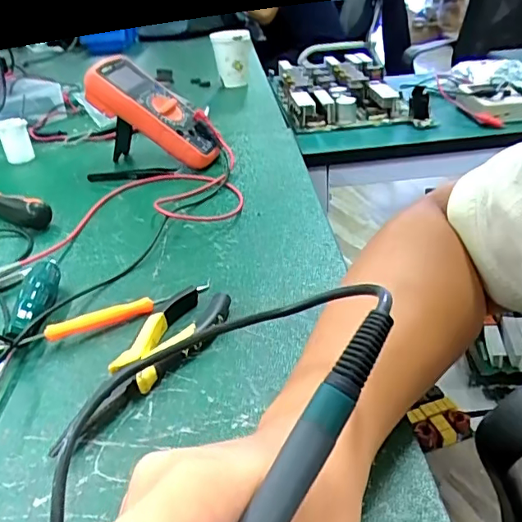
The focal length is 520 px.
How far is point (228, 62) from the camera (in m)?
0.912
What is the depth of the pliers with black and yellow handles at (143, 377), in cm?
35.0
